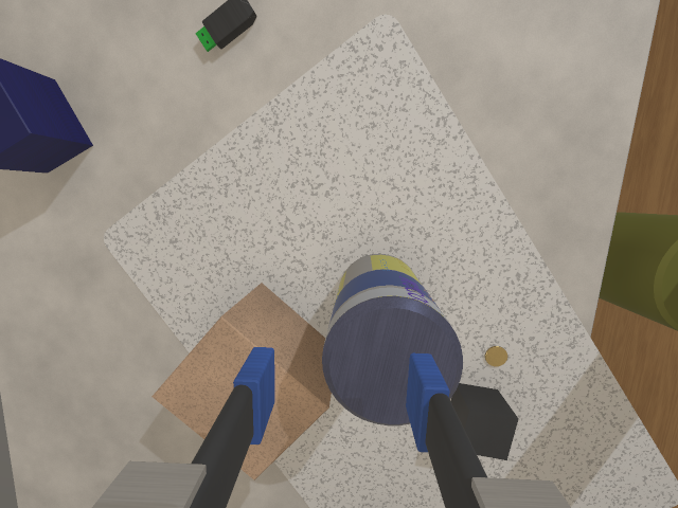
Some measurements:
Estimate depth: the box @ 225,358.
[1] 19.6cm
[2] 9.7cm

[1]

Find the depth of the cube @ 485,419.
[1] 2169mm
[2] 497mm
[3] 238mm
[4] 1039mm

[3]

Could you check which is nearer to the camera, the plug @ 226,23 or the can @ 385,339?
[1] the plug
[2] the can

[2]

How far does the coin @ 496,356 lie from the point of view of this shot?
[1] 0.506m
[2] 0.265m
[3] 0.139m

[2]

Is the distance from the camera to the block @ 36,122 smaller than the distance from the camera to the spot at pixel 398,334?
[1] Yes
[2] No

[2]

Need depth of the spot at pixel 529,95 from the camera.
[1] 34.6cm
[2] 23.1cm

[2]

